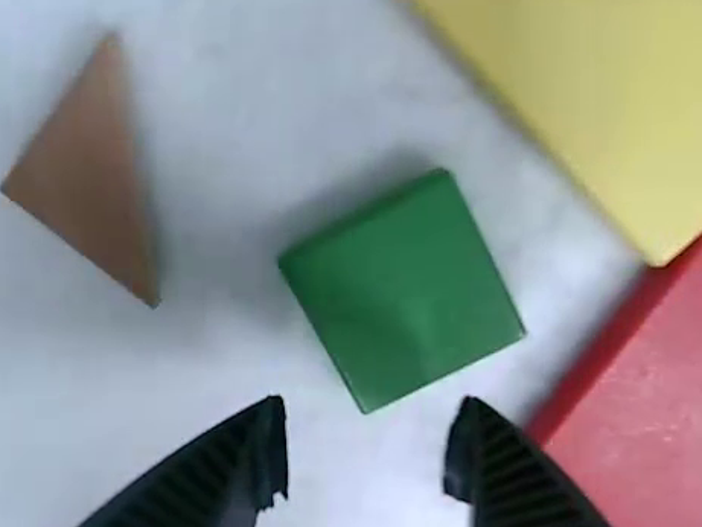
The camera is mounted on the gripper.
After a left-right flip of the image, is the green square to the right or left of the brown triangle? left
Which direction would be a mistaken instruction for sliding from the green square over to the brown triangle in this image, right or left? right
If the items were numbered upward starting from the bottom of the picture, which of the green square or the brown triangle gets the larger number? the brown triangle
